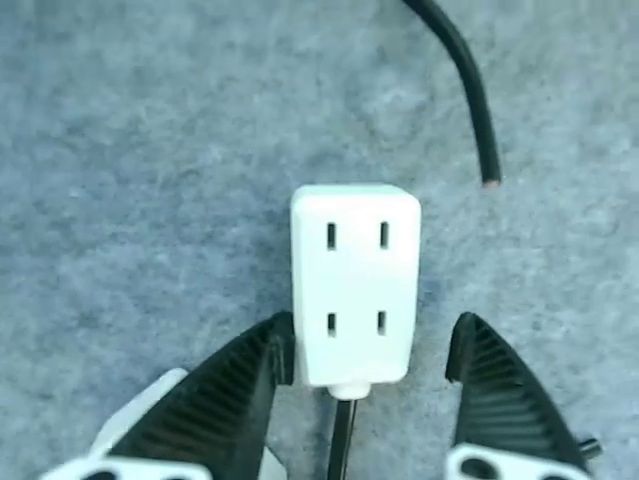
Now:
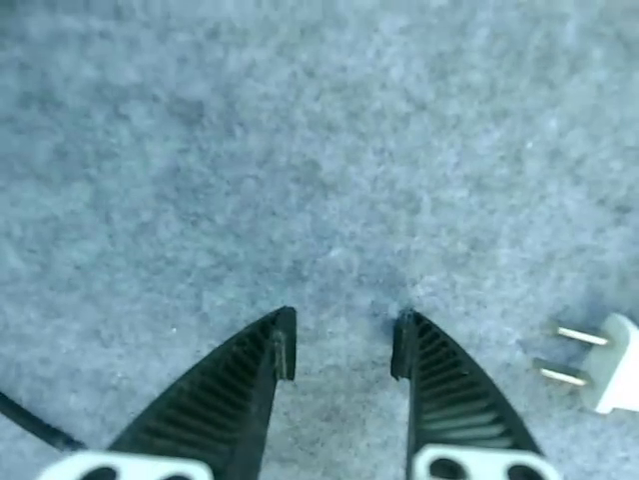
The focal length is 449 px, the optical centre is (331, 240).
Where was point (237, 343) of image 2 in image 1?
on the gripper
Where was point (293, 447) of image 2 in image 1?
out of view
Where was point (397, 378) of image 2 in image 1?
on the gripper
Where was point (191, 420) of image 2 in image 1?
on the gripper
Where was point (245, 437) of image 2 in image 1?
on the gripper
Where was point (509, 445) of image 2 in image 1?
on the gripper
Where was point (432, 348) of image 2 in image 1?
on the gripper
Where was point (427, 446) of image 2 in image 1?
on the gripper
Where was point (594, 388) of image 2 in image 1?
out of view
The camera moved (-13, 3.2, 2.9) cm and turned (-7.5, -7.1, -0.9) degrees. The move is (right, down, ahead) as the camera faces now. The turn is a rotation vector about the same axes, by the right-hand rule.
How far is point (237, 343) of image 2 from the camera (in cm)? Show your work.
In image 1: it moves with the camera, so can't triangulate
Depth by eye ≈ 10.3 cm
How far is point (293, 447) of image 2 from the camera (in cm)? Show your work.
In image 1: out of view, so can't triangulate
Depth by eye ≈ 13.1 cm
